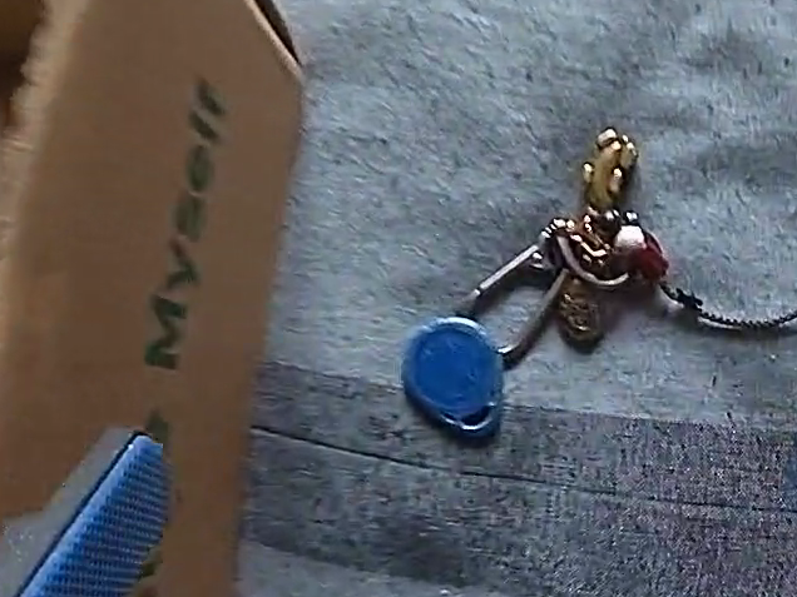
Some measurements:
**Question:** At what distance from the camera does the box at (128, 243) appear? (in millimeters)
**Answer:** 138 millimeters

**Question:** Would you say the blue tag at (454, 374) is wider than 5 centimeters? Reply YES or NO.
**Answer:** NO

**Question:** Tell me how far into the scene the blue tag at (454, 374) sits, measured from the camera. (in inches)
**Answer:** 8.1 inches

